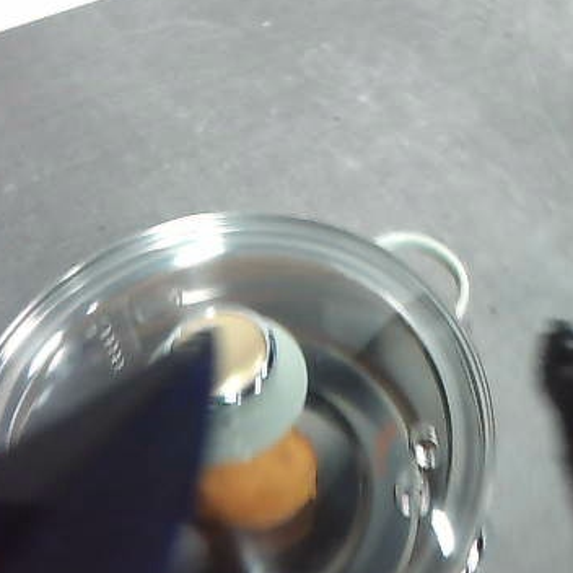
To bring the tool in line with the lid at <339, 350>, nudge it left.
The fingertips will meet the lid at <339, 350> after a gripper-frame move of 0.024 m to the left, 0.160 m down and 0.253 m forward.
